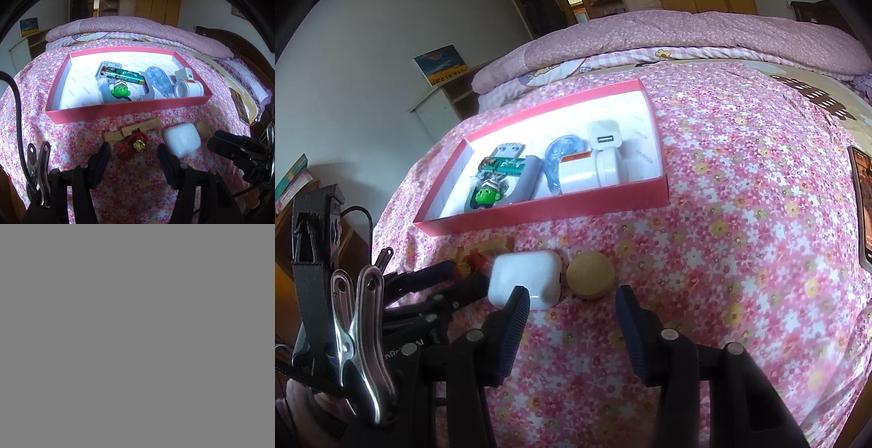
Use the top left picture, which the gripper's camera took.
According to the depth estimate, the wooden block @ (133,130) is 0.129 metres from the camera.
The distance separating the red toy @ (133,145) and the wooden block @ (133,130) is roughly 0.021 metres.
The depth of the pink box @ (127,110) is 0.137 metres.
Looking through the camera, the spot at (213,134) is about 0.152 metres away.
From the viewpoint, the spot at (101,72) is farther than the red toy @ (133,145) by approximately 0.043 metres.
